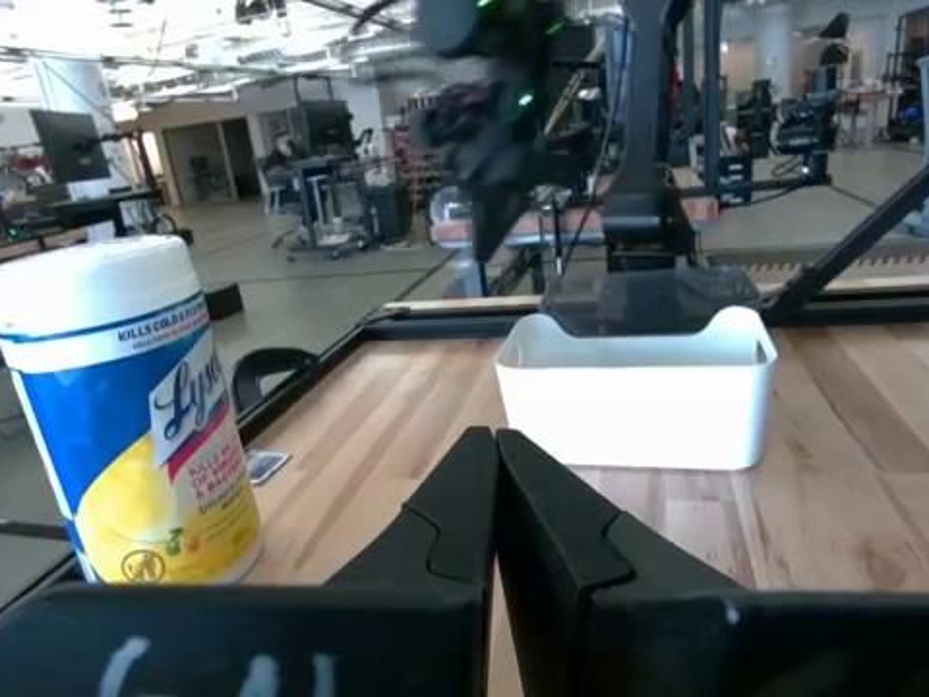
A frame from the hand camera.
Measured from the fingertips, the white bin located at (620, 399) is 338 mm away.
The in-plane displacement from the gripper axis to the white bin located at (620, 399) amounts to 108 mm to the right and 120 mm down.
